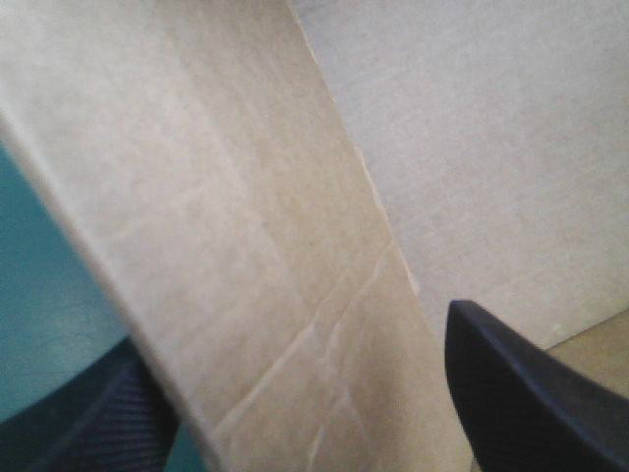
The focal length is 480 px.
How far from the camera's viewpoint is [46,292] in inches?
7.77

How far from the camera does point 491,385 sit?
0.305ft

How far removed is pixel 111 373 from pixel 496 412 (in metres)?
0.07

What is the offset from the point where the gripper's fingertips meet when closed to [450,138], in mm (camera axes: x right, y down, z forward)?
(56, -62, 80)

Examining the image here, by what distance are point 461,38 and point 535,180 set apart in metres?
0.07

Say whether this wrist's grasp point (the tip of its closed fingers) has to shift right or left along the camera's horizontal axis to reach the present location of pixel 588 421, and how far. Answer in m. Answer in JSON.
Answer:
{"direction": "right", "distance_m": 0.037}

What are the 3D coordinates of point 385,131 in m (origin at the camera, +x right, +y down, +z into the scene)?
(0.031, -0.033, 0.199)

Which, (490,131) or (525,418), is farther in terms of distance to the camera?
(490,131)

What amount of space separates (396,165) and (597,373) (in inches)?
4.54

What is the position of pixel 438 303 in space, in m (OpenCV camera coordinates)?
(0.053, 0.038, 0.202)

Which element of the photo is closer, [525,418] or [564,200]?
[525,418]

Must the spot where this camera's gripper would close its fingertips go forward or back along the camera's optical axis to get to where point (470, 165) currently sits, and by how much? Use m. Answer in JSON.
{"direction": "forward", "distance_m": 0.080}

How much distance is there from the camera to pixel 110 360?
0.301 feet

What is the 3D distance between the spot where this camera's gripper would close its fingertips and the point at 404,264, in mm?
87

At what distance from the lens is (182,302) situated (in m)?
0.08

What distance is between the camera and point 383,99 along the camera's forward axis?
7.80 inches

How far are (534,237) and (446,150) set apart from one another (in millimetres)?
51

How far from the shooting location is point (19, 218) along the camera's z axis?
0.20 metres

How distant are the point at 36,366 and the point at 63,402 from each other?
0.14 meters

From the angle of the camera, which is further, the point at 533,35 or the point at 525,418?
the point at 533,35

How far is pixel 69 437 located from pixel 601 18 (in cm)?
22.9

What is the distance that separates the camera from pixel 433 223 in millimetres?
201

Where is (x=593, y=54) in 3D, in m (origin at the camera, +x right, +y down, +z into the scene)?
(0.115, -0.064, 0.200)

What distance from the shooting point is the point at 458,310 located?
0.11 metres

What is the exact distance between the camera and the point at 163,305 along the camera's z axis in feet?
0.25
